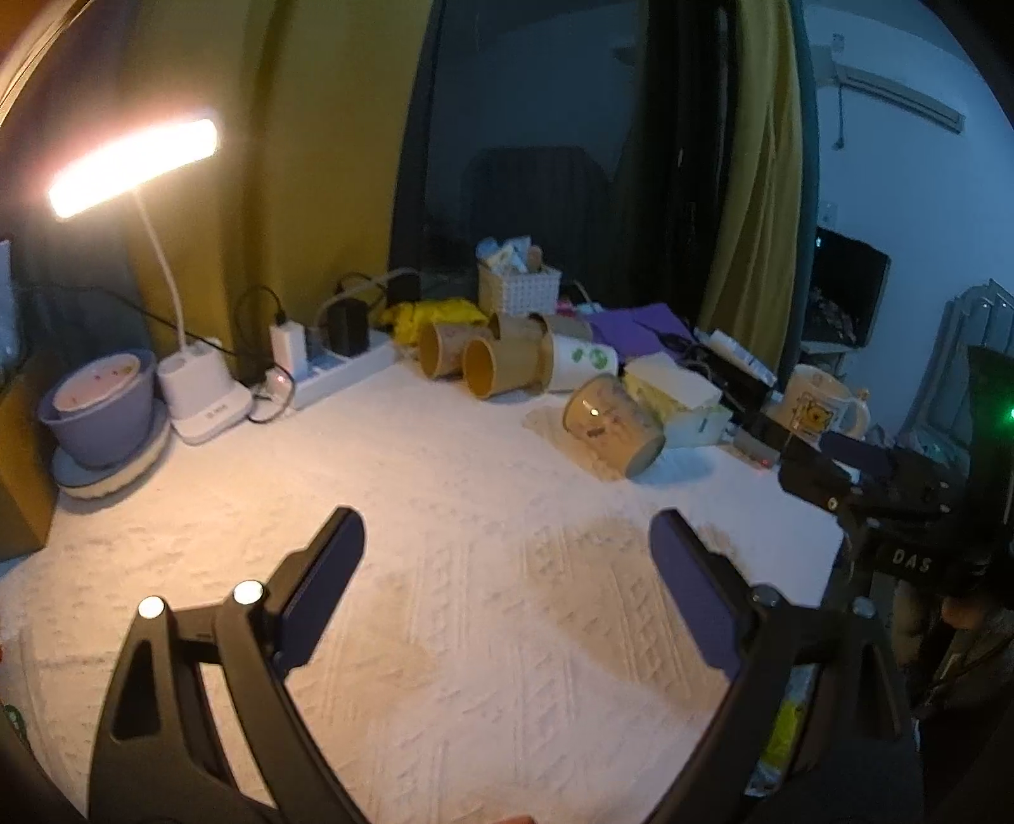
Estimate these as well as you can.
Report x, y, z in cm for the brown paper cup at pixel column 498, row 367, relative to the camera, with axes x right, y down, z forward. (-0.5, -4.8, 41.8)
